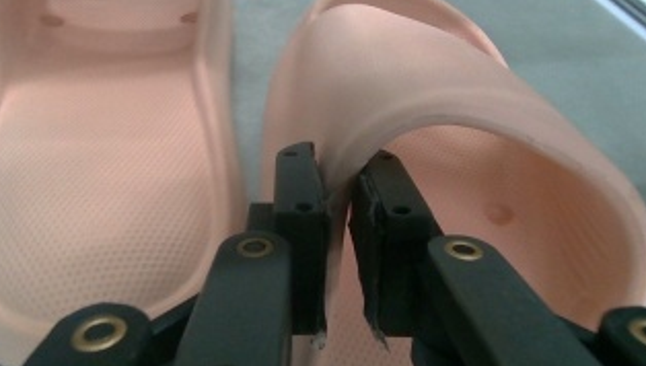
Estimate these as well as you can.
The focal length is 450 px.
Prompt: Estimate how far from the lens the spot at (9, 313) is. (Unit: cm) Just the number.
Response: 11.2

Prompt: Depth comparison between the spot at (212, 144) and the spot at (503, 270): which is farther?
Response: spot at (212, 144)

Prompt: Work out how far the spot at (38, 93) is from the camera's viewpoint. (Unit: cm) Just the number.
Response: 16.4

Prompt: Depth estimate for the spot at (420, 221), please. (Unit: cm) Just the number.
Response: 8.0

